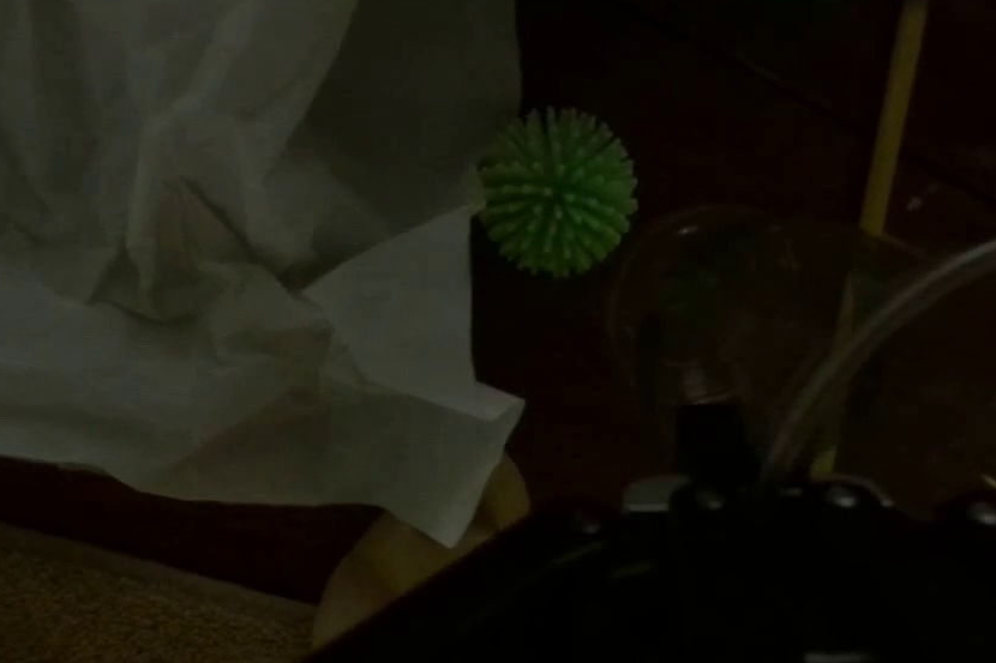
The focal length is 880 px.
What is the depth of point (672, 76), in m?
0.222
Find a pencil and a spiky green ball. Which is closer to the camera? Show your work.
Pencil: at (895, 98), depth ≈ 24.1 cm
Spiky green ball: at (558, 192), depth ≈ 19.9 cm
Depths: 19.9 < 24.1
Closer to the camera: spiky green ball
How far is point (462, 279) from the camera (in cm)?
19.4
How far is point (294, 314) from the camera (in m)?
0.200
